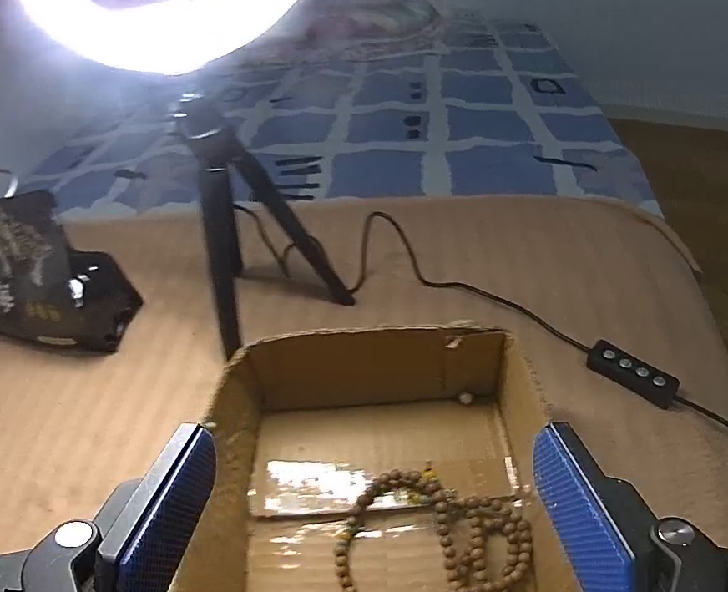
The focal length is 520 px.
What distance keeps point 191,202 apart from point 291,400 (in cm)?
36.2

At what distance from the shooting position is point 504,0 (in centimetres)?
126.5

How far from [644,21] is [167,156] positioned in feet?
4.56

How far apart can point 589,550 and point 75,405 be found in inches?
15.25

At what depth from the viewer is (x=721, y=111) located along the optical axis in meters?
1.33

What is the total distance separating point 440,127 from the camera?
69.2 cm

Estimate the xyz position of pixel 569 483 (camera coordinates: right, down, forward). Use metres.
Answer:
(0.040, 0.037, 0.090)

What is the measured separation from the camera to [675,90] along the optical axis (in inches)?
52.58

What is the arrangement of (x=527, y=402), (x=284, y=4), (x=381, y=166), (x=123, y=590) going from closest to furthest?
(x=123, y=590)
(x=284, y=4)
(x=527, y=402)
(x=381, y=166)

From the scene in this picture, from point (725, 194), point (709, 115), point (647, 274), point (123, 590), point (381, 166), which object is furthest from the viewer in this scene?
point (709, 115)

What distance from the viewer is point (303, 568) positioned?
248mm

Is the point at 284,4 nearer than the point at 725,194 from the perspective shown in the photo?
Yes

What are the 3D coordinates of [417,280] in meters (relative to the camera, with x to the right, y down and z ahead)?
(0.044, -0.013, 0.428)

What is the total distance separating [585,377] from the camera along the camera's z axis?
1.082ft

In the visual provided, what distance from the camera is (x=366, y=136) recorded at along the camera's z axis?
27.17 inches

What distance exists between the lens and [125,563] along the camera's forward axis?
67 millimetres

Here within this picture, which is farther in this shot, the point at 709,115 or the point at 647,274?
the point at 709,115

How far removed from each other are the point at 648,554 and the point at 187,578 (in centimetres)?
20.1

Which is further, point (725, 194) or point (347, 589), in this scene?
point (725, 194)

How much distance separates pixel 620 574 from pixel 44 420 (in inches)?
16.05

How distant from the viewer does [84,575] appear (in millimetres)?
65

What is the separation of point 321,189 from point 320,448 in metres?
0.35

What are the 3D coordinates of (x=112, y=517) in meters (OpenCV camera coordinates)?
(-0.045, 0.039, 0.078)
